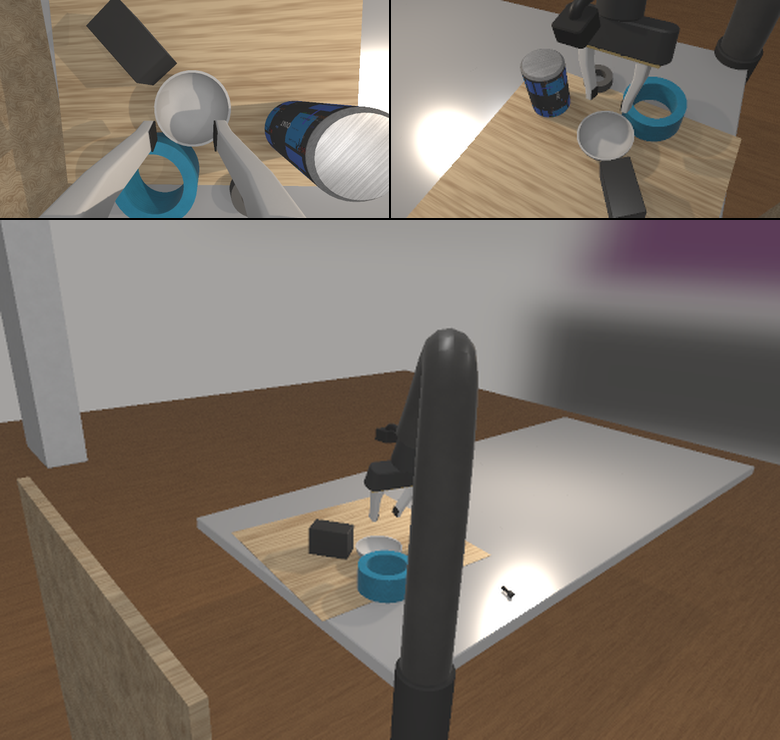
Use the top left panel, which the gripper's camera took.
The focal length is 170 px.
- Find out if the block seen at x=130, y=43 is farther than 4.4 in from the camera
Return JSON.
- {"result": true}
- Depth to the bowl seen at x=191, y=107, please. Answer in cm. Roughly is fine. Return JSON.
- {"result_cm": 24}
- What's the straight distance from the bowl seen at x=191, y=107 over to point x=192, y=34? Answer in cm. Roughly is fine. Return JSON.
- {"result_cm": 10}
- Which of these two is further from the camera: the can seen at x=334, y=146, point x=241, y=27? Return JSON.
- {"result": "point x=241, y=27"}
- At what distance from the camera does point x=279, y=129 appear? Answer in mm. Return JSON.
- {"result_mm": 186}
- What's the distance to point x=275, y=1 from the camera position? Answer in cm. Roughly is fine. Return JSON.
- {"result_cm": 22}
